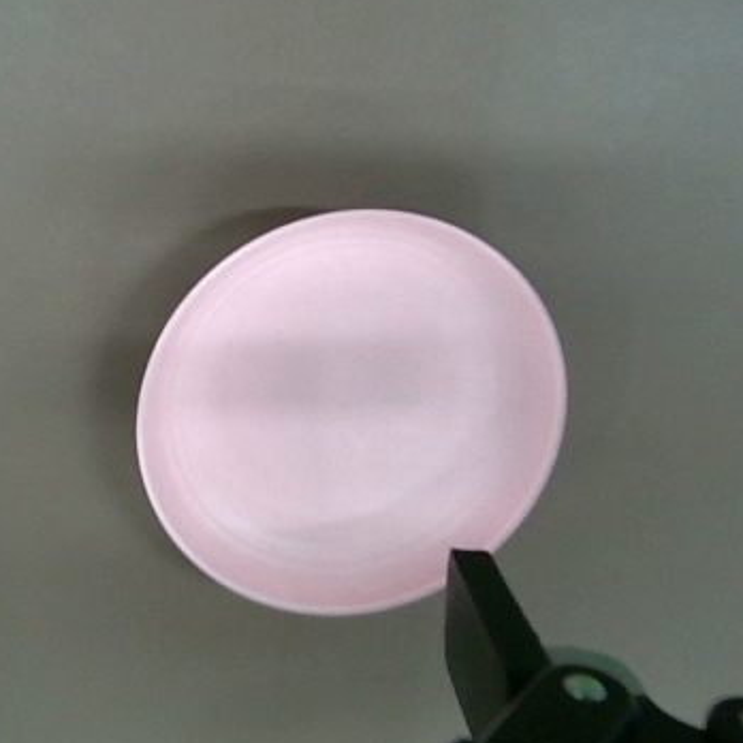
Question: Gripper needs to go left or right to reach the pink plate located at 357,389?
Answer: I'd say right.

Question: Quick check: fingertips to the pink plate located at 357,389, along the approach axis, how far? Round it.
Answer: About 24 centimetres, forward only.

